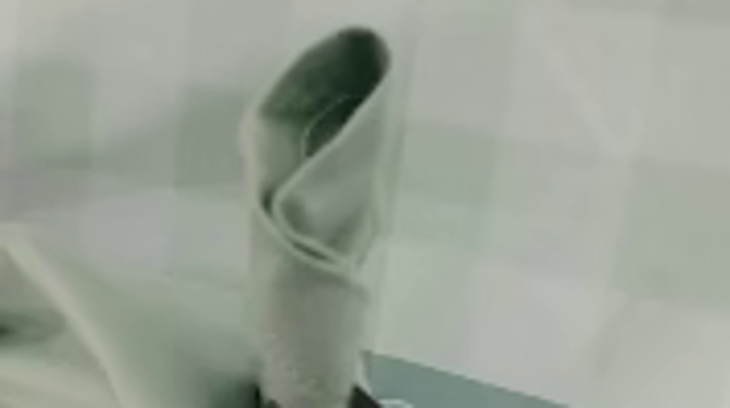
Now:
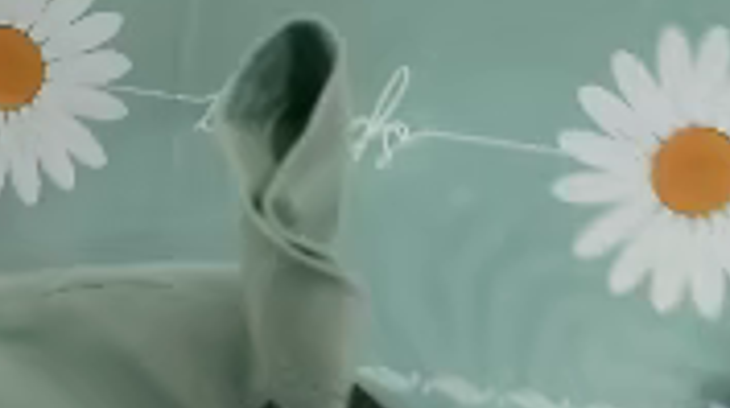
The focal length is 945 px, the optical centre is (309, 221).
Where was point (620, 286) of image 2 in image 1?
out of view
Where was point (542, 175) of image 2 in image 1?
out of view
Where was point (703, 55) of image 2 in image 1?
out of view
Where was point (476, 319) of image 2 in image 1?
out of view
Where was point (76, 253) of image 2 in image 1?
out of view
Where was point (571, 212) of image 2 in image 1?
out of view
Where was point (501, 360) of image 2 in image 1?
out of view
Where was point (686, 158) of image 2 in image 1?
out of view
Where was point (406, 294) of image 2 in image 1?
out of view
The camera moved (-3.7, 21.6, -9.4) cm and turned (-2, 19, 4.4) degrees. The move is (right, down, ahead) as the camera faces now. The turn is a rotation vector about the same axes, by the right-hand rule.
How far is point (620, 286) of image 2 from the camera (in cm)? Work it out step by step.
Match in image 1: out of view, so can't triangulate
Depth by eye: about 41.2 cm
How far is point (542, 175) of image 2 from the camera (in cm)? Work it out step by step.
Match in image 1: out of view, so can't triangulate
Depth by eye: about 40.9 cm
